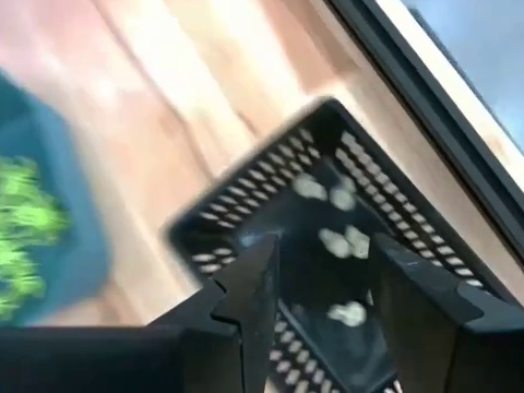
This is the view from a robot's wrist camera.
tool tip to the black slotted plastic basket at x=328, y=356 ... 12.6 centimetres.
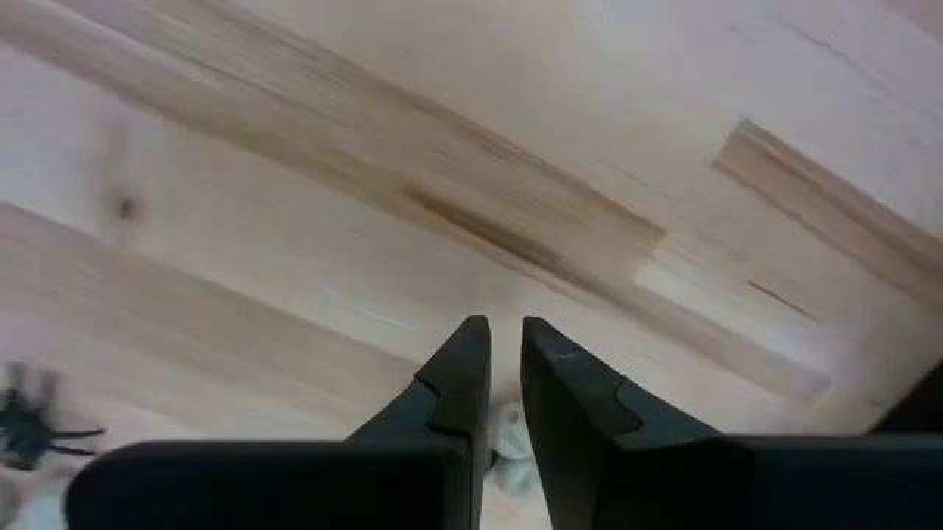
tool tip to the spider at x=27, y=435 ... 12.4 centimetres.
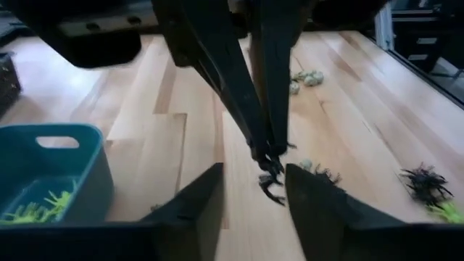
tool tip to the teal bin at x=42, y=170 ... 20.7 centimetres.
